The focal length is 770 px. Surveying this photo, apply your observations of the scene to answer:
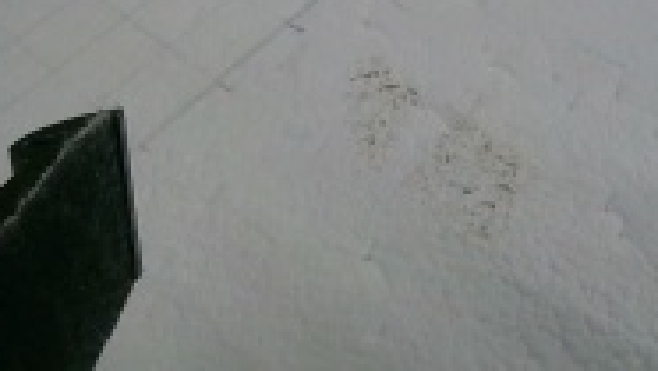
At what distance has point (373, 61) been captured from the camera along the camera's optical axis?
0.180 m

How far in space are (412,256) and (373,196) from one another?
0.016m

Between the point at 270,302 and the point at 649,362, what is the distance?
0.225ft

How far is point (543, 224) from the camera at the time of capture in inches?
5.83

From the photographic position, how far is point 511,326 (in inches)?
5.44

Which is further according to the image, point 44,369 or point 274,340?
point 274,340

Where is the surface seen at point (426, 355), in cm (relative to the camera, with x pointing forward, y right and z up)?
(13.9, 1.7, -3.0)

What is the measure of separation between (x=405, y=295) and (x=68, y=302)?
0.076 metres

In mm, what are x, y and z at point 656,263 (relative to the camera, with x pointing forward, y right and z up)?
(139, 60, -14)

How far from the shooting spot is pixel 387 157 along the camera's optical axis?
0.164 m

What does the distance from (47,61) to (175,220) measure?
0.221 ft

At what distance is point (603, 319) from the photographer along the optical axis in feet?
0.446

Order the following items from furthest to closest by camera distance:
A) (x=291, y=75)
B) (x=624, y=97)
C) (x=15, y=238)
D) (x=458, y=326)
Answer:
1. (x=291, y=75)
2. (x=624, y=97)
3. (x=458, y=326)
4. (x=15, y=238)

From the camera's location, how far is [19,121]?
191 mm

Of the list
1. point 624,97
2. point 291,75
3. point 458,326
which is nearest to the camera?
point 458,326

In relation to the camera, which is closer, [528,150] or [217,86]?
[528,150]

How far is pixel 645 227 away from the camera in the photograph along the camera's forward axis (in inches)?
5.66

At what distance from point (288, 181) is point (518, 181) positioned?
1.89 inches

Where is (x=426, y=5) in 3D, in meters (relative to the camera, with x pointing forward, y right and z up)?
(0.188, 0.024, 0.045)

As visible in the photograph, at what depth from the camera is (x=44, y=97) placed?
19.4cm

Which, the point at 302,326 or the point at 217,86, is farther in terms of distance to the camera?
the point at 217,86

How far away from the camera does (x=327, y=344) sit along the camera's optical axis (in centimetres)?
14.3

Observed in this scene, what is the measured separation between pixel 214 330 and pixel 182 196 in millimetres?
33
